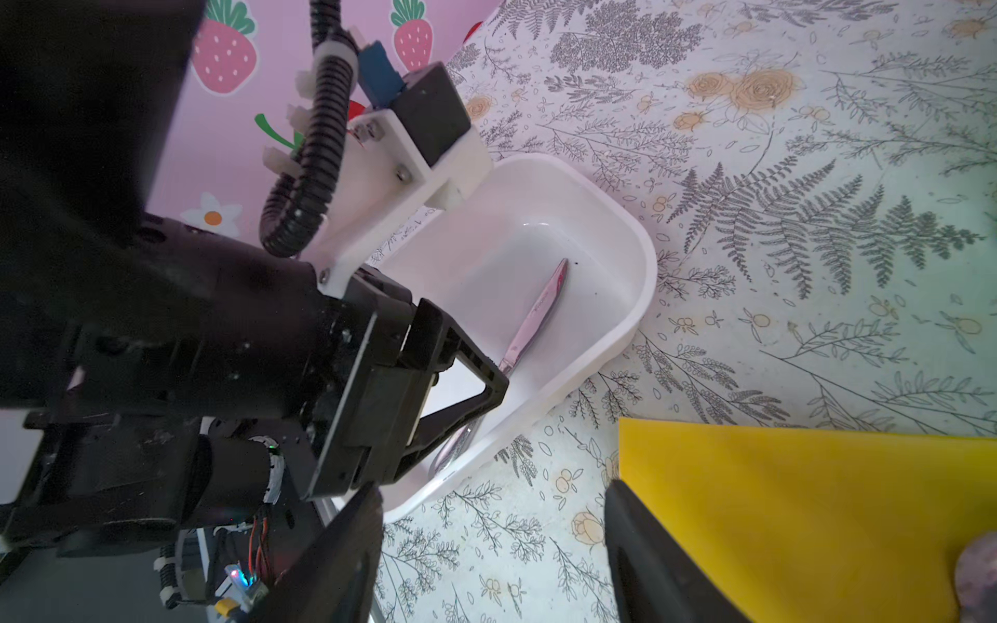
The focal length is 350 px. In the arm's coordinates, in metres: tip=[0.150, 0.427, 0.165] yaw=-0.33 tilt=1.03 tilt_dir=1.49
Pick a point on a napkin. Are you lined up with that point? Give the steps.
Napkin: at (782, 513)
Where the gripper would land if it went straight down: (580, 507)
Offset right in the picture: about 0.102 m
Offset up in the picture: about -0.003 m
Picture right, in the arm's axes = (cos(yaw), sin(yaw)) = (cos(-0.33), sin(-0.33)) = (0.946, -0.324)
Picture up, in the arm's axes = (-sin(yaw), cos(yaw)) = (0.324, 0.946)
Move = offset right * picture right + offset up * picture up = 0.102 * (0.946, -0.324) + (-0.003) * (0.324, 0.946) = (0.096, -0.036) m
Target = tip + move = (0.150, 0.427) + (0.096, -0.036) = (0.246, 0.391) m
Distance to move = sqrt(0.096^2 + (-0.036)^2) = 0.103 m
Lined up (within 0.02 m)? 0.103 >= 0.02, so no
